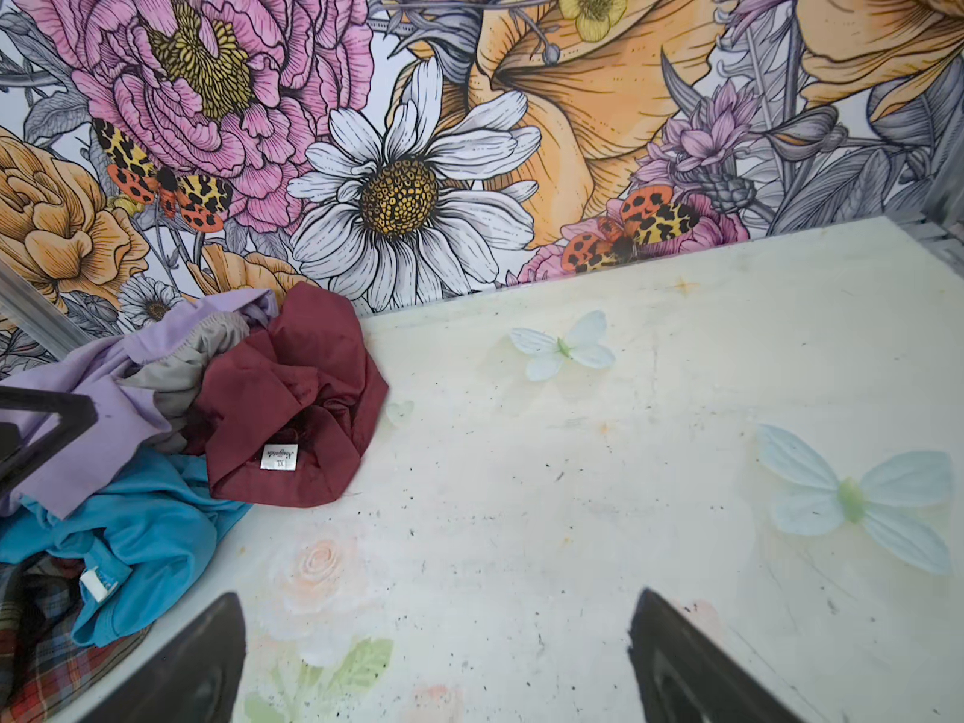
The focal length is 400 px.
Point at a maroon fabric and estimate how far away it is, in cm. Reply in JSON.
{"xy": [297, 387], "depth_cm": 39.2}
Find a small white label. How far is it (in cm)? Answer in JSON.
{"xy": [277, 453], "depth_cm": 40.0}
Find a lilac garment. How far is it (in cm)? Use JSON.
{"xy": [72, 470], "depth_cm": 34.6}
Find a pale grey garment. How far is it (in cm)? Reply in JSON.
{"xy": [173, 375], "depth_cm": 41.9}
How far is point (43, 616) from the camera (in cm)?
37.3
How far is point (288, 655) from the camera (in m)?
0.314
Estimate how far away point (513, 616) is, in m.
0.286
